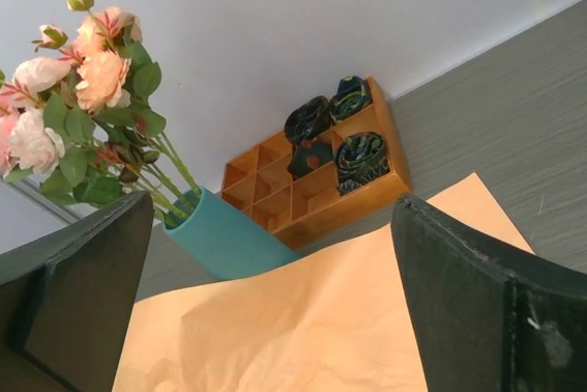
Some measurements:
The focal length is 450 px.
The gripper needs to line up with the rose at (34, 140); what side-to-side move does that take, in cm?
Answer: Best guess: 23.5 cm left.
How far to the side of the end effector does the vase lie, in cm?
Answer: It's 5.3 cm left.
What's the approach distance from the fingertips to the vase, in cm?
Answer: Approx. 17.1 cm.
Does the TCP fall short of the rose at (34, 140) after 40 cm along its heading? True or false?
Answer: false
